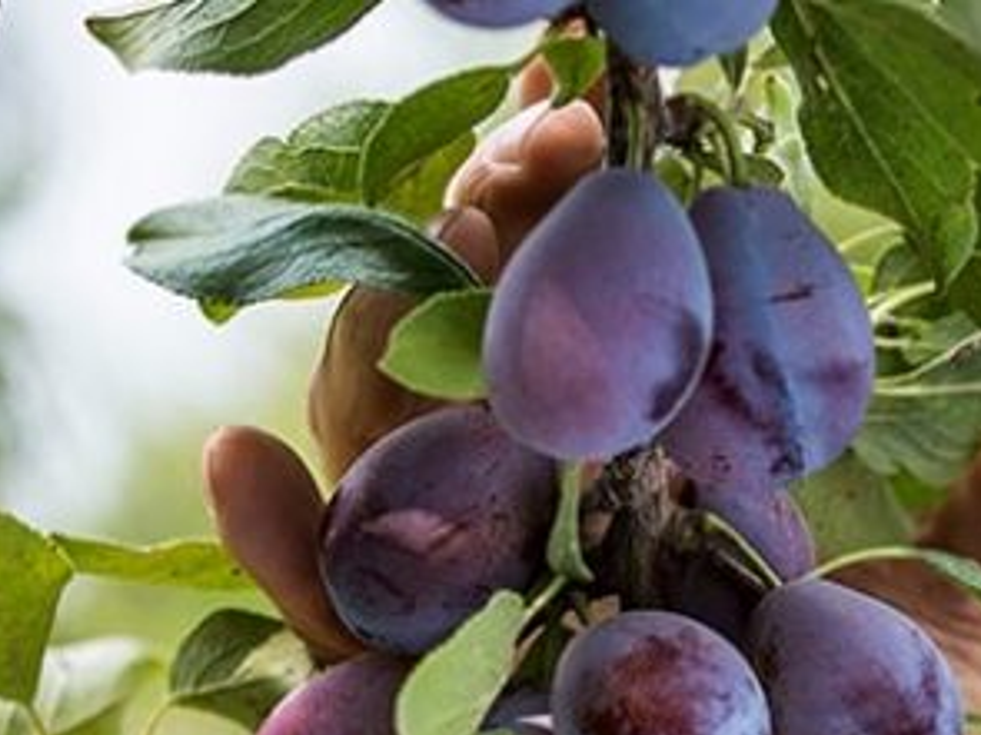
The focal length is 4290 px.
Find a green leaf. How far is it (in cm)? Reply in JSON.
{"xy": [287, 251], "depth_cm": 59.9}
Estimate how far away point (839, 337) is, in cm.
59.4
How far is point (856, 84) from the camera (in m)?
0.565
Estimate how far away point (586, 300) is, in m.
0.557
